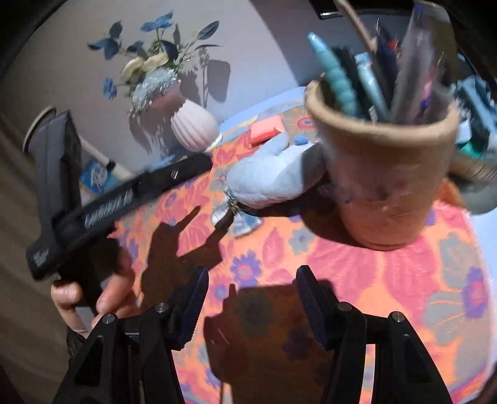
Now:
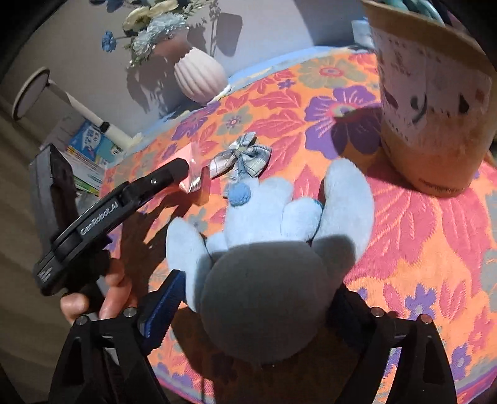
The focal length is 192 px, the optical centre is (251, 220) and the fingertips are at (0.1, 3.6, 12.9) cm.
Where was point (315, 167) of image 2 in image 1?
[281, 229]
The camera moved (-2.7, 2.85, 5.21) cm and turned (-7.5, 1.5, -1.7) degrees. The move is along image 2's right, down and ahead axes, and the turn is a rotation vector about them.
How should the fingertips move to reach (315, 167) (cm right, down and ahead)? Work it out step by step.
In image 1: (281, 229)
Lens distortion: too large to triangulate
Depth by eye: about 15.1 cm
Right of the camera: about 5.4 cm
Down from the camera: about -4.5 cm
Offset = (right, down, depth) - fingertips = (5.4, -4.5, 15.1) - (0.1, 3.6, 12.9) = (5.3, -8.1, 2.2) cm
Between the fingers? no
